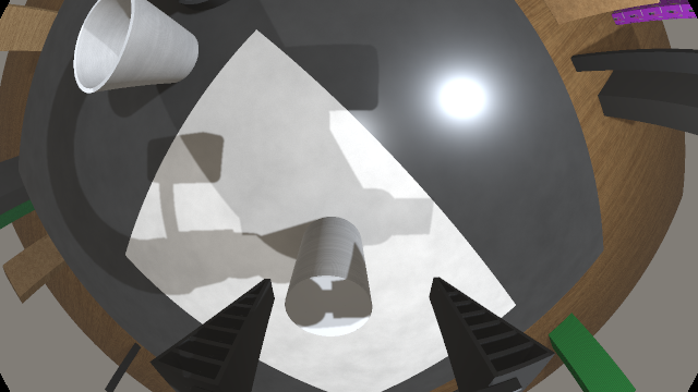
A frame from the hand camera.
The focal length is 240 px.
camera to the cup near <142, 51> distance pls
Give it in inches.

Close to 3.6 inches.

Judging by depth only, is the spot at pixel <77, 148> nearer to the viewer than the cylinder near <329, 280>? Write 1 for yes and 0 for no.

0

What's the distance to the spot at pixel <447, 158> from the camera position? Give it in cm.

I'd say 20.1 centimeters.

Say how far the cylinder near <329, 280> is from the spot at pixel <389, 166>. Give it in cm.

Around 11.0 centimeters.

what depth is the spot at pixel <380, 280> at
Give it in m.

Roughly 0.239 meters.

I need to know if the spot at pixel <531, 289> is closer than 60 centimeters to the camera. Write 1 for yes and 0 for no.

1

